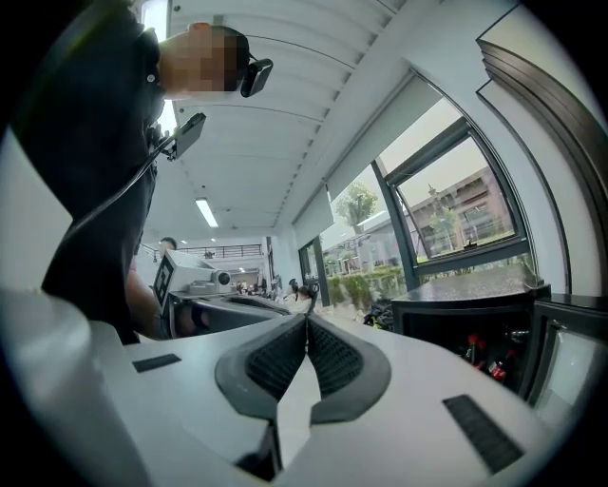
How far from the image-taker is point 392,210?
113.9cm

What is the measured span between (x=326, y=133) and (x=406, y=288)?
1835mm

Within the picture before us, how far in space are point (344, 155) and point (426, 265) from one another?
58.93 inches

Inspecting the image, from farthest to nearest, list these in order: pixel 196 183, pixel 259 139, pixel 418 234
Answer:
pixel 196 183
pixel 259 139
pixel 418 234

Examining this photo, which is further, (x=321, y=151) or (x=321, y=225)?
(x=321, y=225)

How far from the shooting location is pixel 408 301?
31.9cm

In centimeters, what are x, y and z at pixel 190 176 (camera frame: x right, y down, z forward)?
(-182.6, -101.6, 171.4)

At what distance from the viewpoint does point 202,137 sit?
1241mm

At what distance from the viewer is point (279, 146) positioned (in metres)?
1.68

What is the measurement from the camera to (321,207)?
2219 mm

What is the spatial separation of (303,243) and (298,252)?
1.456ft

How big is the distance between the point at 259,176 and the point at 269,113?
1.07 m

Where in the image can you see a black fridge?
[475, 327]

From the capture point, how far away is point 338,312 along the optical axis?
2129 mm

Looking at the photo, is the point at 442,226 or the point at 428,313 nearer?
the point at 428,313

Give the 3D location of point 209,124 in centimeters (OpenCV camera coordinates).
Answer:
(-110.4, -131.0, 112.0)

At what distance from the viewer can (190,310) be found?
0.382ft

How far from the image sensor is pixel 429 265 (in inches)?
35.48
